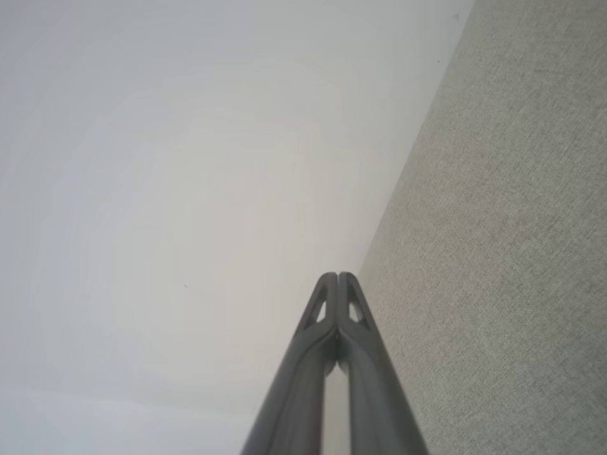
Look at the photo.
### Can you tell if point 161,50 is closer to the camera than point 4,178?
Yep

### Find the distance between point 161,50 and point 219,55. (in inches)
3 in

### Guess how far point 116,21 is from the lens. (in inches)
17 in

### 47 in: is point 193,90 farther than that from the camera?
Nope

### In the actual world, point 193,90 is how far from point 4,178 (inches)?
14 in

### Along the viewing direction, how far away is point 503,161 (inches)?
8 in

